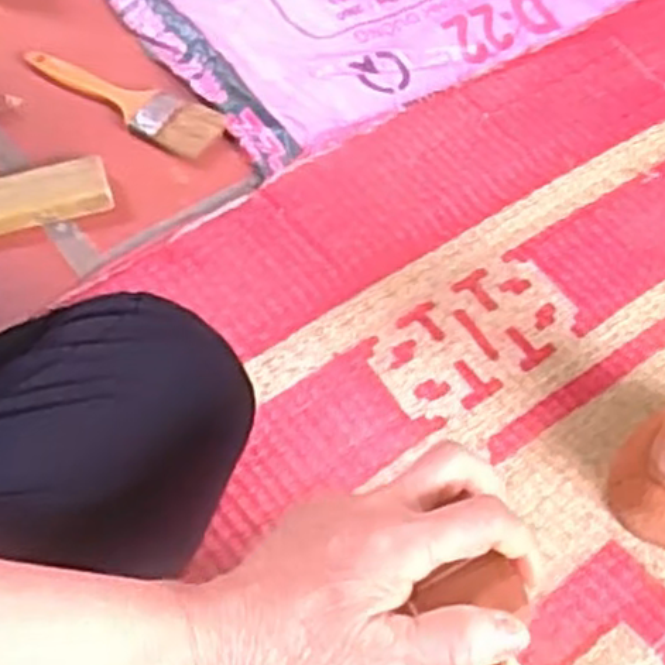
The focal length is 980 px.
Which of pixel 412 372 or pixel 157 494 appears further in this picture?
pixel 412 372

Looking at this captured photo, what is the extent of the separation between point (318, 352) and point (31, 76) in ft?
1.149

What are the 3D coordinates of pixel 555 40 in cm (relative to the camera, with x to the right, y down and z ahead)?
(18.6, -24.4, 79.1)

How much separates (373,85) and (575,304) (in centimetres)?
25.2

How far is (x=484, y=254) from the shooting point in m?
0.676

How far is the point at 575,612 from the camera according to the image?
55.2 cm

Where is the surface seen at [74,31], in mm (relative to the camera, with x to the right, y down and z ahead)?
(-214, -250, 815)

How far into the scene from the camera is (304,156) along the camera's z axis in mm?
726

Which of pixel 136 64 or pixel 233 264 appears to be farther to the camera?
pixel 136 64

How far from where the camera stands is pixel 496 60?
78.6 centimetres

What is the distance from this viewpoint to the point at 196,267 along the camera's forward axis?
0.675 meters

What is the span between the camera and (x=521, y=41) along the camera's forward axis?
2.606 feet

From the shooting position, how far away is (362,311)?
2.158ft

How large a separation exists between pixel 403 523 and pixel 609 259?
14.07 inches

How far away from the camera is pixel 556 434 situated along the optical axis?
2.006 ft

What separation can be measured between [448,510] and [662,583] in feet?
0.777

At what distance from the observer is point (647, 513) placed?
22.25 inches

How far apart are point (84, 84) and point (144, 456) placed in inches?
15.60

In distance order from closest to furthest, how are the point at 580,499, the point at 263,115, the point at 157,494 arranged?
the point at 157,494
the point at 580,499
the point at 263,115

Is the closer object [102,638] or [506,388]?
[102,638]

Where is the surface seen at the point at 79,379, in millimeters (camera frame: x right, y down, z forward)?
(-123, 22, 488)

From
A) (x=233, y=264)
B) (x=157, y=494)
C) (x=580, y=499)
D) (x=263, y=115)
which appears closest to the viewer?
(x=157, y=494)
